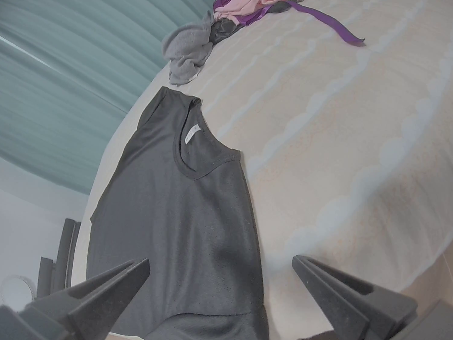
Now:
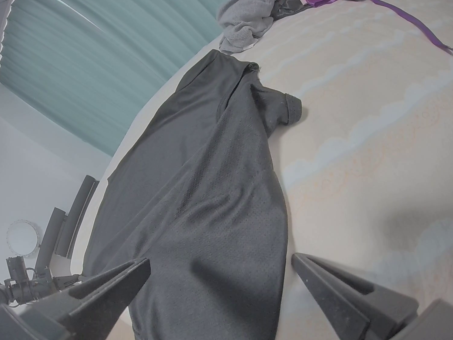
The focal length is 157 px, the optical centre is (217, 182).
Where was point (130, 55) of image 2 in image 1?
[89, 91]
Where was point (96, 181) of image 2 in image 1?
[78, 223]
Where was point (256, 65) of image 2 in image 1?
[198, 99]
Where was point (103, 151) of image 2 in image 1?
[78, 191]
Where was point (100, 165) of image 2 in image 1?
[78, 206]
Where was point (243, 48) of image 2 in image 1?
[189, 79]
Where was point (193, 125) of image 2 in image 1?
[157, 160]
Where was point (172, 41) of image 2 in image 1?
[127, 72]
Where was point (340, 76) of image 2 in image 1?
[257, 102]
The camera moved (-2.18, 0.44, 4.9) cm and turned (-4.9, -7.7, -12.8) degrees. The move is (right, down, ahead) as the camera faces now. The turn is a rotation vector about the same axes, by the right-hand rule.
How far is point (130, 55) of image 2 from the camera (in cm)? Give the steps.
Match in image 1: (89, 91)
Lens distortion: too large to triangulate
Depth ≈ 117.2 cm
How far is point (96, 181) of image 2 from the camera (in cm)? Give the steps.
Match in image 1: (78, 223)
Lens distortion: too large to triangulate
Depth ≈ 201.1 cm
